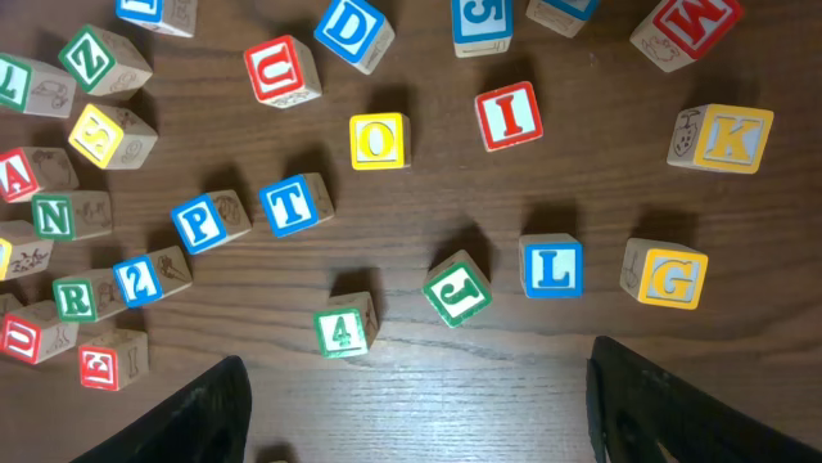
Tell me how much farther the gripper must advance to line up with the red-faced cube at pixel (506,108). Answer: 6.0in
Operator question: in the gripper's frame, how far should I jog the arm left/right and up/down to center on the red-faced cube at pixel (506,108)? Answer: 2.0in right; 1.5in up
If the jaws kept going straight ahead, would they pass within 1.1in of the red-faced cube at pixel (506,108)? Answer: No
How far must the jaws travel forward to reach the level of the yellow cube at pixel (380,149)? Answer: 6.1in
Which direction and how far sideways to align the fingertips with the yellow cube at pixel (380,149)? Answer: 0.6in left
